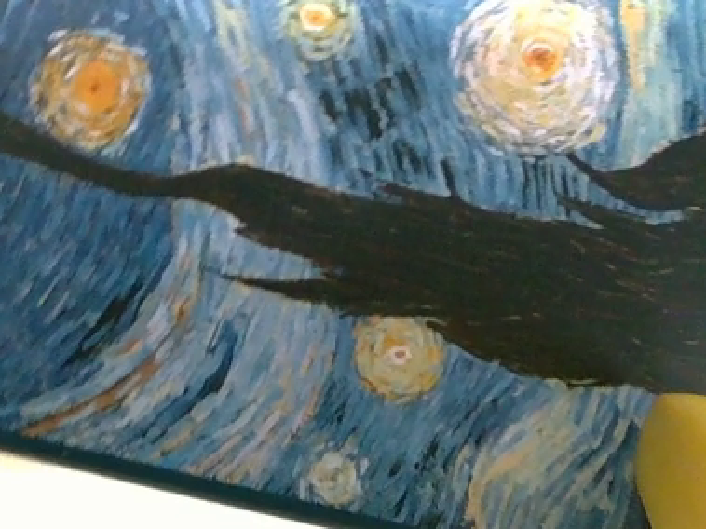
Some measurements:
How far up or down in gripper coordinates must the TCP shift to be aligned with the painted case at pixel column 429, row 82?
Up 40 mm.

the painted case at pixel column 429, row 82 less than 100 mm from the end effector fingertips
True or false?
True.

